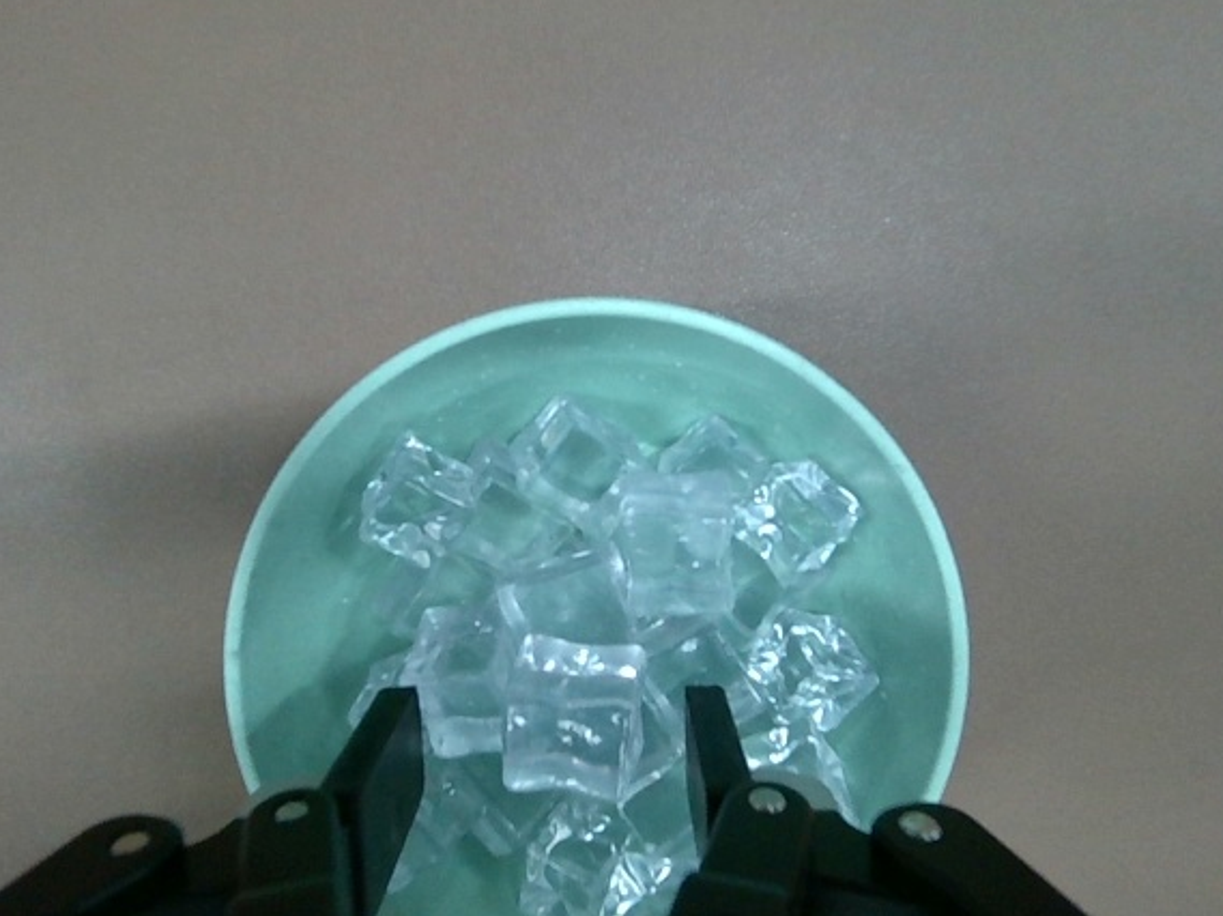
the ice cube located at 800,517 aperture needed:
0.020 m.
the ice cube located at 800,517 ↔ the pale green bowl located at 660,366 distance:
0.041 m.
